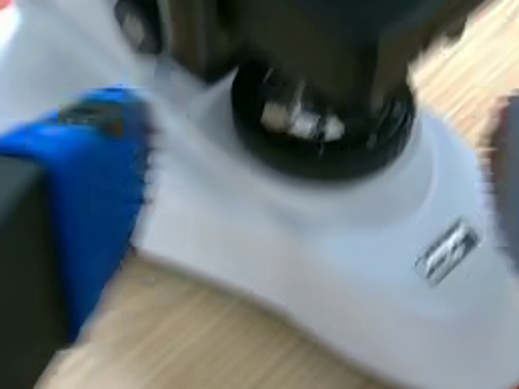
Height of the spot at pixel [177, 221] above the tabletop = 4.8 cm
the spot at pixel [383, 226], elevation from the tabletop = 6.4 cm
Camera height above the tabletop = 27.6 cm
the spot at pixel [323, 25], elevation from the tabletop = 18.4 cm
